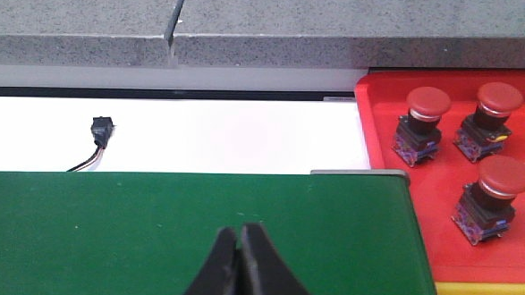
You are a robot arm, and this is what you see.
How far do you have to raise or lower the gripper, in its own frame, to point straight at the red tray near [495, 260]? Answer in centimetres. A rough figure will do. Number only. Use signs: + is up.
-15
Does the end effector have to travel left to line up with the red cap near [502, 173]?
nope
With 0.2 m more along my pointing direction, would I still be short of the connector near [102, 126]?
yep
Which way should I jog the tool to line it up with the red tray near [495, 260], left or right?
right
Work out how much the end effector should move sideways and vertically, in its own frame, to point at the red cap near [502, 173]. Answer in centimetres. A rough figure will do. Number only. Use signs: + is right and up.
20, -7
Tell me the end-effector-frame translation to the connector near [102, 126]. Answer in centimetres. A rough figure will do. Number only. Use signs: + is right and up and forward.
-15, -9, 37
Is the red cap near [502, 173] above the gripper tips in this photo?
yep
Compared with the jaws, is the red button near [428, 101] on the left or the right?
right
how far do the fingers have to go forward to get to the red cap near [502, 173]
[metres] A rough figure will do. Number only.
0.21
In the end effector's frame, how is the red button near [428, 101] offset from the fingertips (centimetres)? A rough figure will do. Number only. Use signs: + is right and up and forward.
17, -4, 29
